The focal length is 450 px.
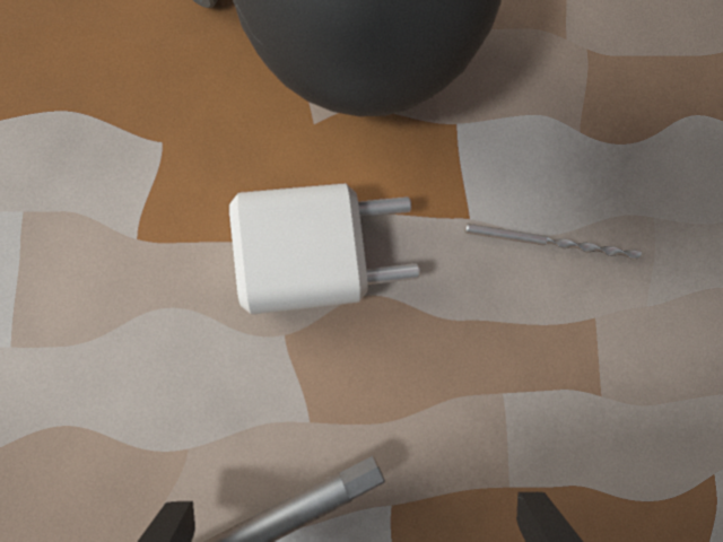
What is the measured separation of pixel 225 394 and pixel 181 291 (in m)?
0.031

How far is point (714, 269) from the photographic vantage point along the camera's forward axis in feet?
0.477

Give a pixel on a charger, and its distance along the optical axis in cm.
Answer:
(306, 247), 11.4 cm

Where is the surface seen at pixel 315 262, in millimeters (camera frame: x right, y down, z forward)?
(-12, -2, 114)

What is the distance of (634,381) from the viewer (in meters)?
0.139

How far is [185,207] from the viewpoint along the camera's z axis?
0.129 metres

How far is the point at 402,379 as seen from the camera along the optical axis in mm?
131

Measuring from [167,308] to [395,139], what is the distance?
83 millimetres

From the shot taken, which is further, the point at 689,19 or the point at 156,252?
the point at 689,19

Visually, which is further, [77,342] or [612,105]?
[612,105]

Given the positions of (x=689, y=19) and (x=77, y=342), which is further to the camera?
(x=689, y=19)

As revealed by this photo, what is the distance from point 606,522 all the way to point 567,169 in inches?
4.26

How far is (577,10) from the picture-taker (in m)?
0.148

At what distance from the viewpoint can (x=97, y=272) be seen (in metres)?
0.125

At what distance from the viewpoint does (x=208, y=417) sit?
125 mm

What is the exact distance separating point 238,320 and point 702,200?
0.153 m

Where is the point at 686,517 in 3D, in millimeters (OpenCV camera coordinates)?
(99, 76, 137)

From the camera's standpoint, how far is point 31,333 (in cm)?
12.2
